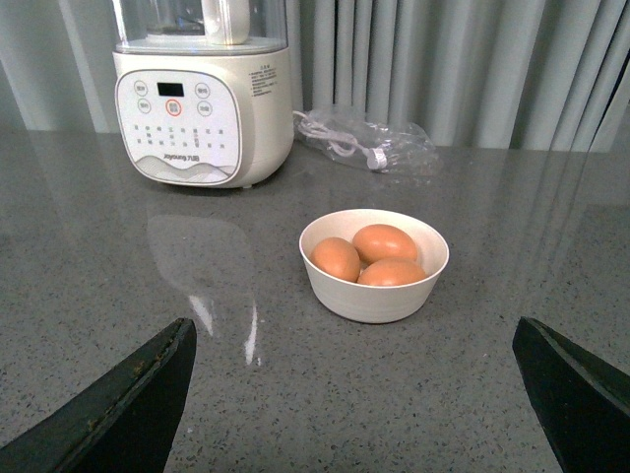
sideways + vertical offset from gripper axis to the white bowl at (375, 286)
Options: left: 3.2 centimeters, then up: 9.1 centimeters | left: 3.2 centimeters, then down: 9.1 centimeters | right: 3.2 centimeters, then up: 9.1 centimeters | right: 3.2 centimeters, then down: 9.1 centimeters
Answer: right: 3.2 centimeters, then down: 9.1 centimeters
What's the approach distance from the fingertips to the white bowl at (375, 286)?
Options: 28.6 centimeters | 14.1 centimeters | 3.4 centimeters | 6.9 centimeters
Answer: 14.1 centimeters
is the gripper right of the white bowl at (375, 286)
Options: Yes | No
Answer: No
